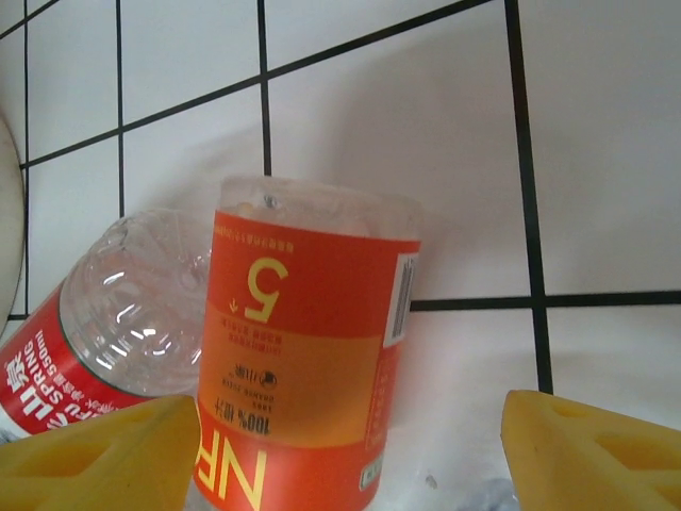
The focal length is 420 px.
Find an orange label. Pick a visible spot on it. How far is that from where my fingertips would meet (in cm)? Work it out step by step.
Where the fingertips would meet: pixel (349, 415), depth ~ 9.3 cm
Orange label: pixel (309, 308), depth ~ 9.5 cm
Ahead = object depth - fingertip depth = 9.5 - 9.3 = 0.2 cm
Right of the fingertips ~ -0.9 cm
Down from the fingertips ~ -2.4 cm
Distance = sqrt(ahead**2 + right**2 + down**2) = sqrt(0.2**2 + (-0.9)**2 + (-2.4)**2) = 2.6 cm
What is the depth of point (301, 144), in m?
0.170
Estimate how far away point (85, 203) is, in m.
0.241
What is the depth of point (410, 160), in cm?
14.7
